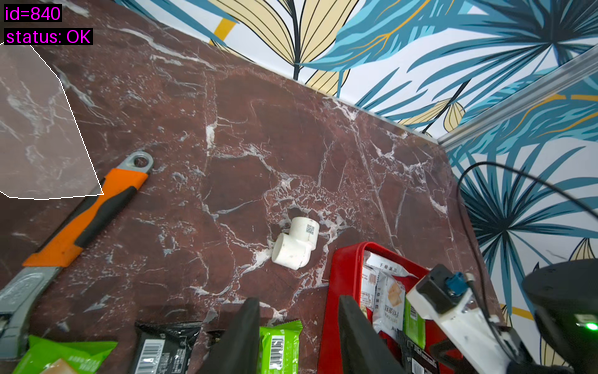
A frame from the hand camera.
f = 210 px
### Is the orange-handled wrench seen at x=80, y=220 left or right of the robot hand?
left

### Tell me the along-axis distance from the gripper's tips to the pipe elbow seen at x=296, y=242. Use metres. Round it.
approximately 0.13 meters

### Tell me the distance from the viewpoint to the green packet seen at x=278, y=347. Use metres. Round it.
approximately 0.22 meters

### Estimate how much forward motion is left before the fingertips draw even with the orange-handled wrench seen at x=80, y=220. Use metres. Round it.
approximately 0.09 meters

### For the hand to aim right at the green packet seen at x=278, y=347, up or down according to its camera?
down

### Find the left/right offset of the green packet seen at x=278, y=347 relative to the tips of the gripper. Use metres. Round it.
left: 0.02 meters

